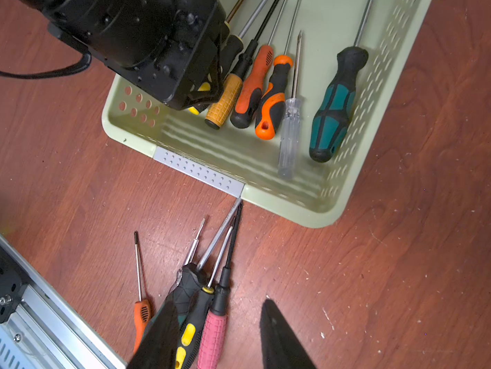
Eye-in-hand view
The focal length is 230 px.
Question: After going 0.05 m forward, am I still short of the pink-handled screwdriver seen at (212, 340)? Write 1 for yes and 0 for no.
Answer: 1

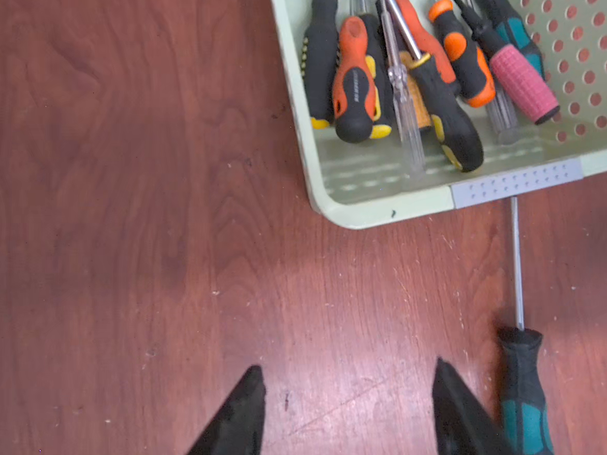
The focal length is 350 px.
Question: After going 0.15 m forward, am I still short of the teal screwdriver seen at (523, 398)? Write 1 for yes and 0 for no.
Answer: 0

